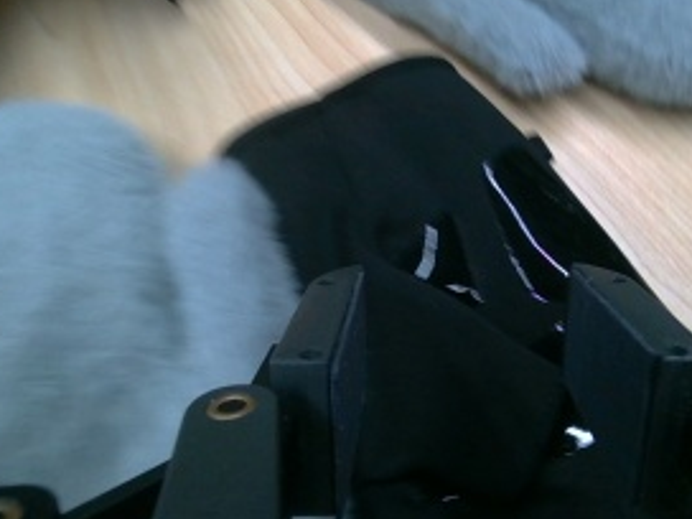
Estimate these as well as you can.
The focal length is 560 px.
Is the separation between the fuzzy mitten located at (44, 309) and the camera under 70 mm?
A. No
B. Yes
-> A.
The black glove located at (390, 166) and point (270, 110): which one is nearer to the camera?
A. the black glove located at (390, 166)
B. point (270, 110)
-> A.
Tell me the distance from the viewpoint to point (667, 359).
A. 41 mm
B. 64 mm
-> B.
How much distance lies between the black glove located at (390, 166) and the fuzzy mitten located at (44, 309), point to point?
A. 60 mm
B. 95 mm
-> B.
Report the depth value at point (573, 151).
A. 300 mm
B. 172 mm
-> B.
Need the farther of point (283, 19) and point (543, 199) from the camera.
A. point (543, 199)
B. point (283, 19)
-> B.
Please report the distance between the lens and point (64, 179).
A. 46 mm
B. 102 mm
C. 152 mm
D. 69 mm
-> C.
